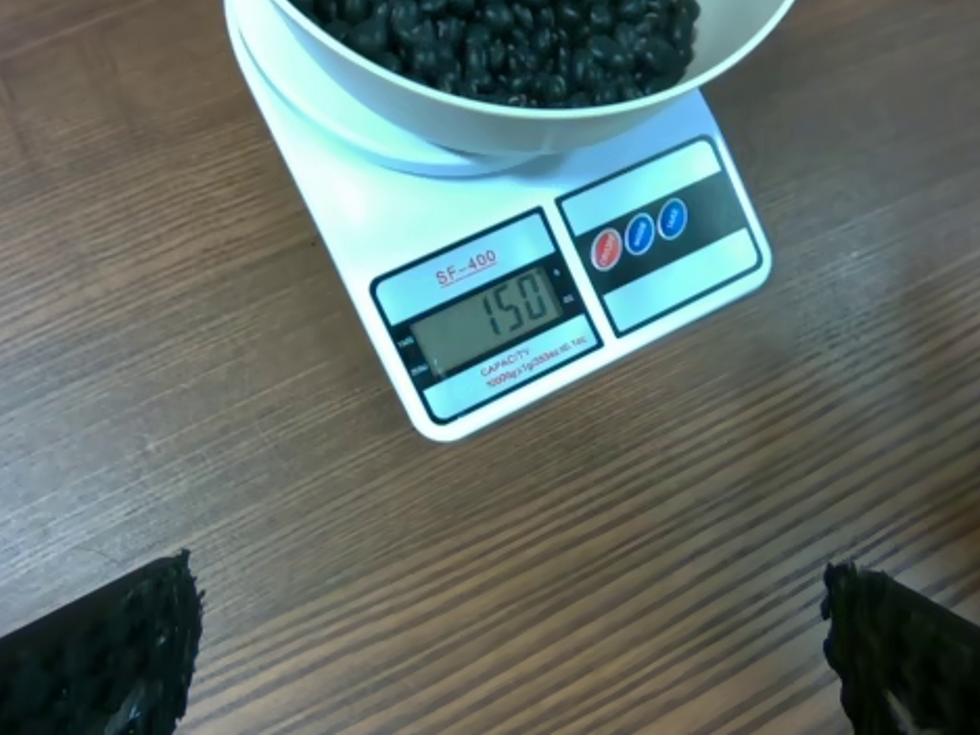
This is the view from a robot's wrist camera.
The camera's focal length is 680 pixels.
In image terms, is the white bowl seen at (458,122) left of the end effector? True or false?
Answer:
true
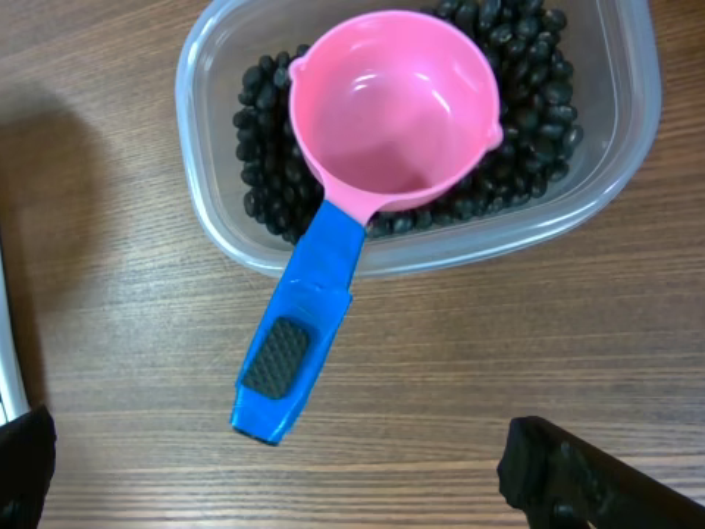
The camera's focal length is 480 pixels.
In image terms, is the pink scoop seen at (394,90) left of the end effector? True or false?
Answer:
false
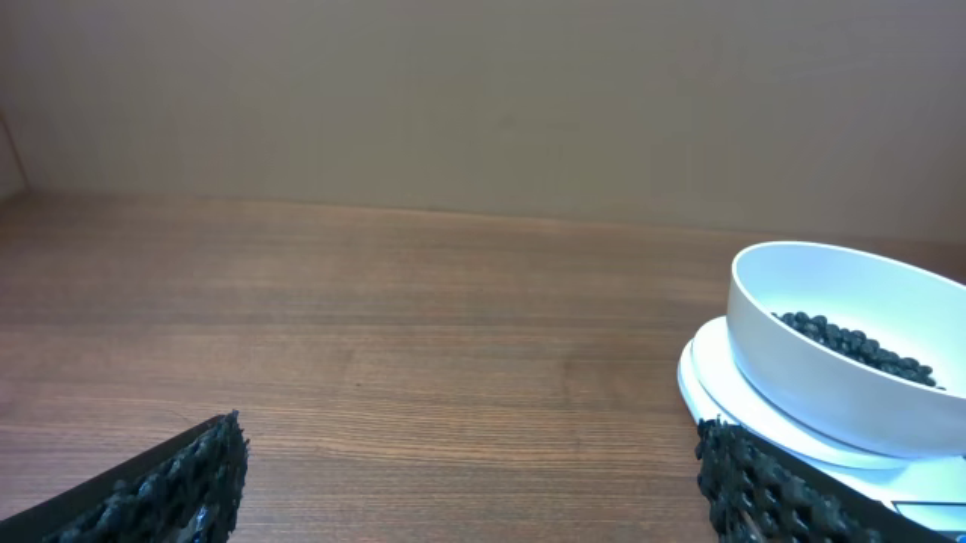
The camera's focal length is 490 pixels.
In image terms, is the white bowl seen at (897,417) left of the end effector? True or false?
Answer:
false
